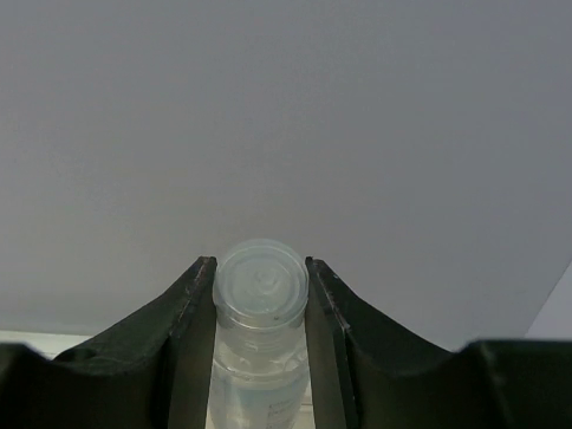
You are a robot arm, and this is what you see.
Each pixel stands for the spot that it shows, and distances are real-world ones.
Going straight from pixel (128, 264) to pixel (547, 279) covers 33.1 centimeters.
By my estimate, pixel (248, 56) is 25.9 centimeters from the camera.
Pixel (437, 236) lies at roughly 34.7 centimeters from the camera.
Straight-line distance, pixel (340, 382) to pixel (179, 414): 3.3 centimeters.
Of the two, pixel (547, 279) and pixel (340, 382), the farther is pixel (547, 279).
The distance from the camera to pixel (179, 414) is 9.0 centimeters.
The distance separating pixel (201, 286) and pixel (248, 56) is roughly 17.6 centimeters.
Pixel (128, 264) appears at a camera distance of 36.3 centimeters.
